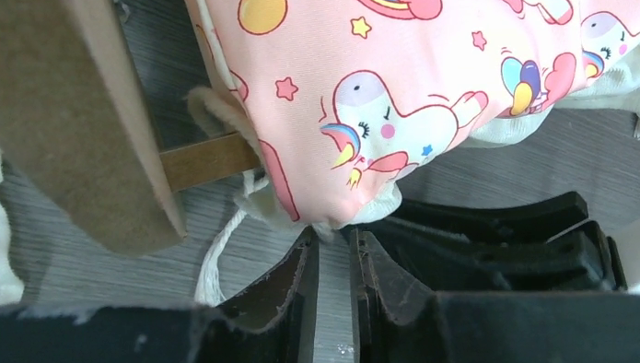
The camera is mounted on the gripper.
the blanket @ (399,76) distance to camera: 122 millimeters
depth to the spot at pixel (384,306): 74 millimeters
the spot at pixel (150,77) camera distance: 238 millimeters
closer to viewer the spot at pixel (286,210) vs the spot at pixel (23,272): the spot at pixel (286,210)
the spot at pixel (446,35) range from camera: 124 millimeters
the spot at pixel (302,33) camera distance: 116 millimeters
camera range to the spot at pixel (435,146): 134 millimeters
